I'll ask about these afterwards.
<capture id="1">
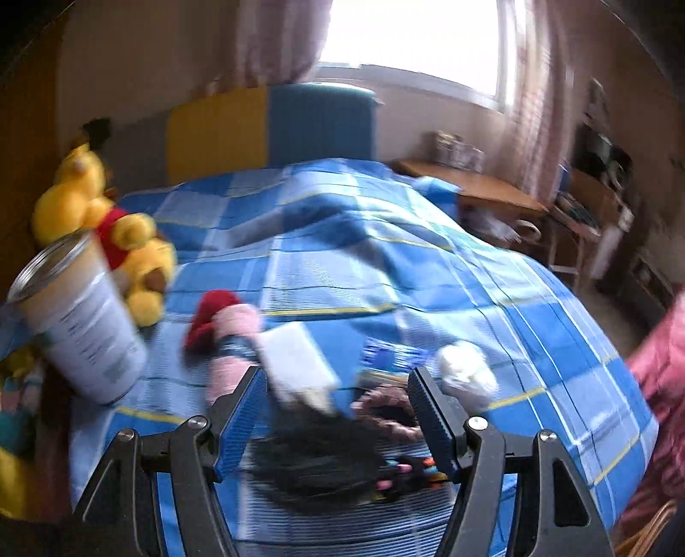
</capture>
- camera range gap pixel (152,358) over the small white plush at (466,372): 37 millimeters.
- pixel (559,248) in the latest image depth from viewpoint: 1297 millimeters.
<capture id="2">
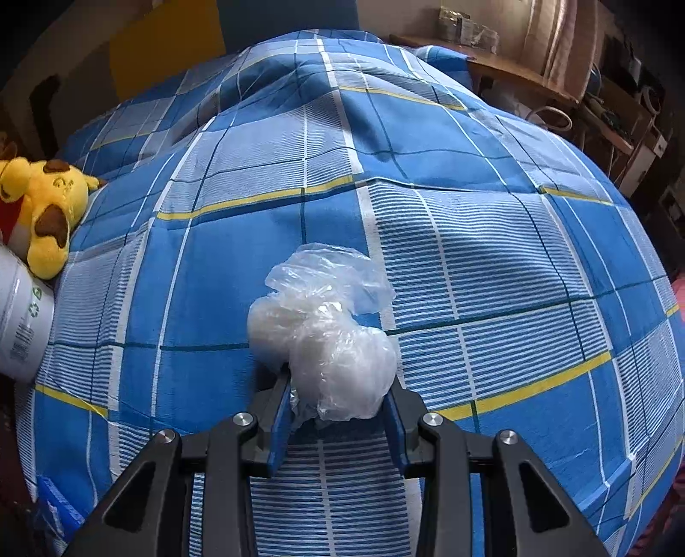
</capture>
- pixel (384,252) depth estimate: 148 millimeters.
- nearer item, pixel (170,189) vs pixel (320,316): Pixel (320,316).
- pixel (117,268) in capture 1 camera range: 247 millimeters.
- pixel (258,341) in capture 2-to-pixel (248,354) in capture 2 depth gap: 21 millimeters.
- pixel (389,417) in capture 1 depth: 218 millimeters.
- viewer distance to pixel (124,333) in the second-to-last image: 218 millimeters.
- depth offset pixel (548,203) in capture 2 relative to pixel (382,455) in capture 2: 63 millimeters.
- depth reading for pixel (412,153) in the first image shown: 1096 millimeters.
